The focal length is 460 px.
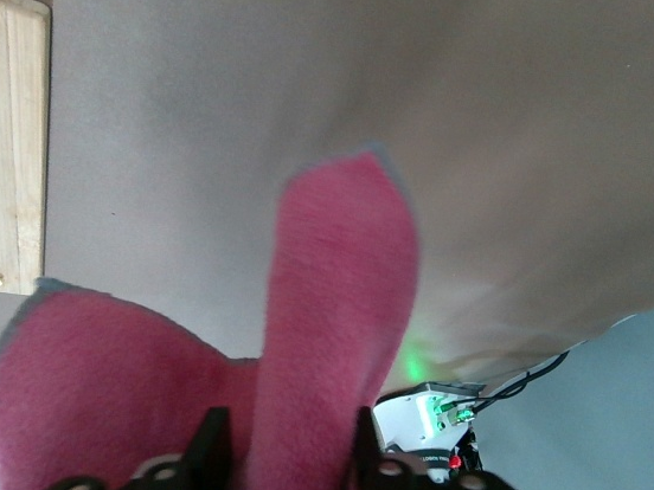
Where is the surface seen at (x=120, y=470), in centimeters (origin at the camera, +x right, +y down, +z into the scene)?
(-6.5, 7.1, 13.9)

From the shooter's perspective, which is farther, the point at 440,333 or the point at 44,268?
the point at 440,333

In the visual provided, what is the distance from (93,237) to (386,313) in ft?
1.235

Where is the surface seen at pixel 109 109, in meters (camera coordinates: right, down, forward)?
(-0.159, -0.099, 0.335)

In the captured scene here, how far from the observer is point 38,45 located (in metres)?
0.280

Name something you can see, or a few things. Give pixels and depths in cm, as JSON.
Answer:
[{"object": "cloth", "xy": [337, 283], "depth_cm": 14.5}]

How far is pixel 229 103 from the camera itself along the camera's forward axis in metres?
0.346

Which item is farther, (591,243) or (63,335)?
(591,243)

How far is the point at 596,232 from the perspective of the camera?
1.781ft

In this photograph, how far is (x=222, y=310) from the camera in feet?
1.881

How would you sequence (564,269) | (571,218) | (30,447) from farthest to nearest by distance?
(564,269) → (571,218) → (30,447)

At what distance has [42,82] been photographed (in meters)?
0.299

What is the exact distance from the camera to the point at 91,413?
140 mm

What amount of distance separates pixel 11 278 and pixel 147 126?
0.801ft

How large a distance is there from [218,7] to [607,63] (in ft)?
0.954

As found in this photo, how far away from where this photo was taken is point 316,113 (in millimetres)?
362

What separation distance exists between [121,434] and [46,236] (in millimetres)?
352

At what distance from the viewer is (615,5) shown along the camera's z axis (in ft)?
1.052
